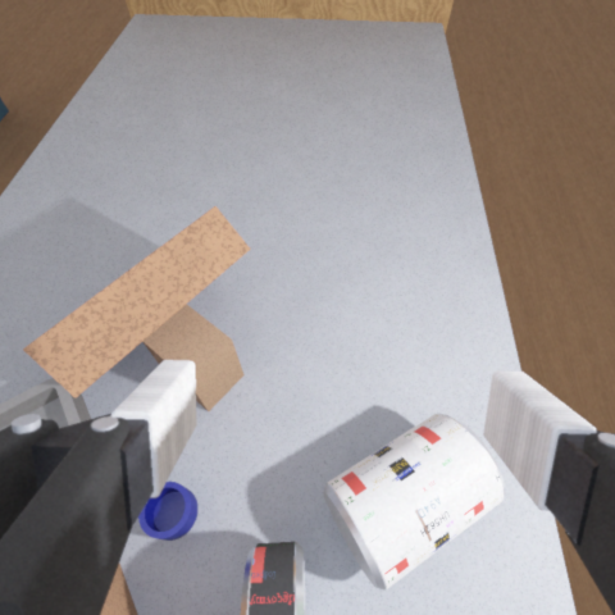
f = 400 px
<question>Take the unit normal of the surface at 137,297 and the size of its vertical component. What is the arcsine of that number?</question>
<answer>Approximately 51°</answer>
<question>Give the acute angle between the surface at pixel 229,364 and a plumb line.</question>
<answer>Approximately 0°</answer>
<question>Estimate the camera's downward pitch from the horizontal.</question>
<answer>Approximately 57°</answer>
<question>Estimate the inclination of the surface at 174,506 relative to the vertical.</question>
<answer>Approximately 90°</answer>
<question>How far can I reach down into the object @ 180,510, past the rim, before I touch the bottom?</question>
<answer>Approximately 2.1 centimetres</answer>
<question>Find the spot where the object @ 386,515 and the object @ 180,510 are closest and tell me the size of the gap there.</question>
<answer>Approximately 10.0 centimetres</answer>
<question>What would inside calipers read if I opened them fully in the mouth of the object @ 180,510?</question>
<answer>Approximately 3.0 centimetres</answer>
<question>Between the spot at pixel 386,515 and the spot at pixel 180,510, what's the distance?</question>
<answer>Approximately 16.8 centimetres</answer>
